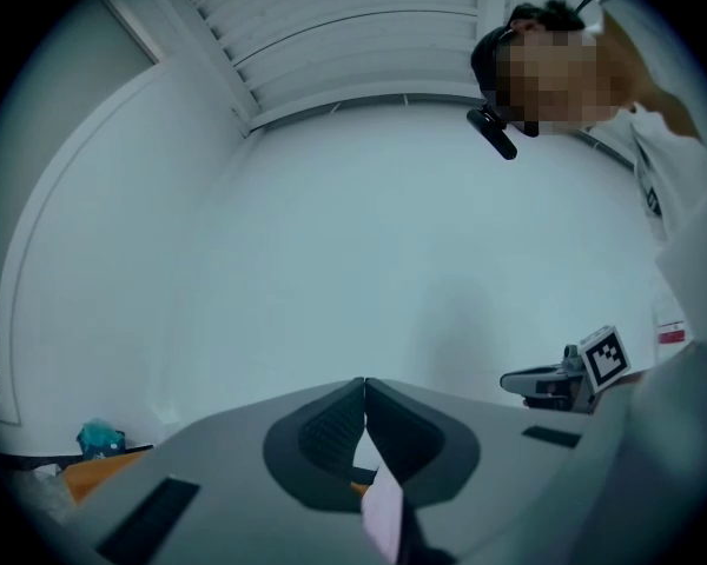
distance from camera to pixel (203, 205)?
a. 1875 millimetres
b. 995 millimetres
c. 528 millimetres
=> b
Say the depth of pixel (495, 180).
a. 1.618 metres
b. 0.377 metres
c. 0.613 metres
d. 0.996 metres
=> c
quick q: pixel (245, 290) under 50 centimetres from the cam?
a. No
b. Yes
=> a
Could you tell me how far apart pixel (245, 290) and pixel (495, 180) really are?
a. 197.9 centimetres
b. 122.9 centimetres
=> b
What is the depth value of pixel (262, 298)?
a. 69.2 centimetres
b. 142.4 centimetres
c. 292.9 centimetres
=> a
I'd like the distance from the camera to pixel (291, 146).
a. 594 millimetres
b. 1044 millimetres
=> b
